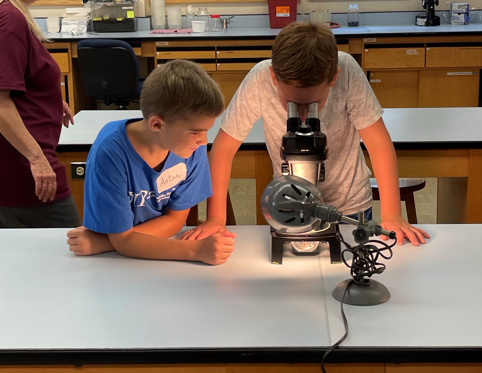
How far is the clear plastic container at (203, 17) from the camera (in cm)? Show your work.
Edges: (205, 7), (205, 31)
Actual span ~ 22.4 cm
Span in pixels = 31 - 7 = 24 px
Focal length ~ 560 px
Distance from the camera = focal length * actual span / span in pixels = 560 * 22.4 / 24 = 522.7 cm
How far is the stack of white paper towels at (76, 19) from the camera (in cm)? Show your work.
Edges: (62, 21), (90, 21)
Actual span ~ 26.7 cm
Span in pixels = 90 - 62 = 28 px
Distance from the camera = focal length * actual span / span in pixels = 560 * 26.7 / 28 = 534.0 cm
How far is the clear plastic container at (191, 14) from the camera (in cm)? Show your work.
Edges: (190, 4), (190, 28)
Actual span ~ 22.3 cm
Span in pixels = 28 - 4 = 24 px
Distance from the camera = focal length * actual span / span in pixels = 560 * 22.3 / 24 = 520.3 cm
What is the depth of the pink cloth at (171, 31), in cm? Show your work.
Edges: (150, 31), (192, 30)
Actual span ~ 38.6 cm
Span in pixels = sqrt((192 - 150)**2 + (31 - 30)**2) = 42 px
Distance from the camera = focal length * actual span / span in pixels = 560 * 38.6 / 42 = 514.7 cm
